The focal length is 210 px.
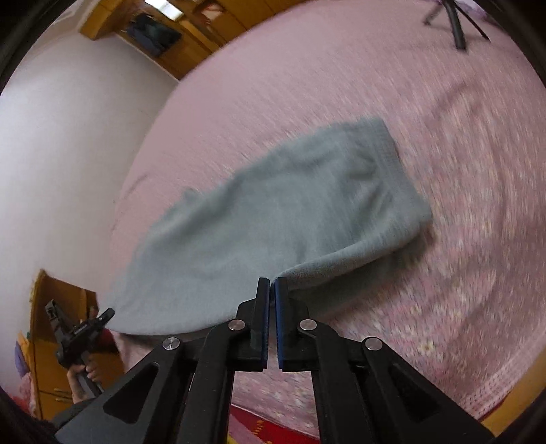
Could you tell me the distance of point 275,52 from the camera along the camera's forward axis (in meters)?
0.44

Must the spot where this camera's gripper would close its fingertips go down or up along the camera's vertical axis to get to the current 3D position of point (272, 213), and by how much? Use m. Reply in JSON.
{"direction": "up", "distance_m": 0.051}

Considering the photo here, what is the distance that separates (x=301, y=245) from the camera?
172mm

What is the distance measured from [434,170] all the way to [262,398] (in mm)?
268

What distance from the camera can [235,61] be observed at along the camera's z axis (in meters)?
0.60

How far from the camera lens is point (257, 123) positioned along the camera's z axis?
32.0cm

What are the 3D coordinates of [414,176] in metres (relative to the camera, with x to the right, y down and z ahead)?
(0.129, -0.047, 0.155)

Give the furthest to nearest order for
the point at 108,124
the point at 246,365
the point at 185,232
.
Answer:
the point at 108,124 → the point at 185,232 → the point at 246,365

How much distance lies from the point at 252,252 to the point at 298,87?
0.953ft

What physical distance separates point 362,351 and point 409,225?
4.35 inches

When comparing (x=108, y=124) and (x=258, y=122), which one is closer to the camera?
(x=258, y=122)

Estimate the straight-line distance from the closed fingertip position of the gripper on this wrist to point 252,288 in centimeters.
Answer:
5.7

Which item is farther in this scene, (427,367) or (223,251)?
(223,251)

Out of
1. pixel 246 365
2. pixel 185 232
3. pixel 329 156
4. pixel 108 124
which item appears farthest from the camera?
pixel 108 124

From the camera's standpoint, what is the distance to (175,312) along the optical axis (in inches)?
8.72

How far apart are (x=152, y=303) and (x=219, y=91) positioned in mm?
581

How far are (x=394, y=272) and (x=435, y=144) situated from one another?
13.6cm

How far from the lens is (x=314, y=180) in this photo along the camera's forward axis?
190 mm

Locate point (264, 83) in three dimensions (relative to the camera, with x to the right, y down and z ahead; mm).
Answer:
(-21, -315, 373)

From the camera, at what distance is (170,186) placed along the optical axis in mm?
409

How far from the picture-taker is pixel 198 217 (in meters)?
0.26

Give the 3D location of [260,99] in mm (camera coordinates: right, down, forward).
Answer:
(-26, -249, 349)

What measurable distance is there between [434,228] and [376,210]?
0.175 ft

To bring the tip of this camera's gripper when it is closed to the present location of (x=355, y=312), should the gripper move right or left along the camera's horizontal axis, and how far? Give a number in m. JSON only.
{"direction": "right", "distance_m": 0.064}

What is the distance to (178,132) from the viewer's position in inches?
21.65

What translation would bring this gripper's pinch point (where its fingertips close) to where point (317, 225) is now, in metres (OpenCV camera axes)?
(0.035, -0.039, 0.041)

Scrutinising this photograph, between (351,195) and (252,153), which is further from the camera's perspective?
(252,153)
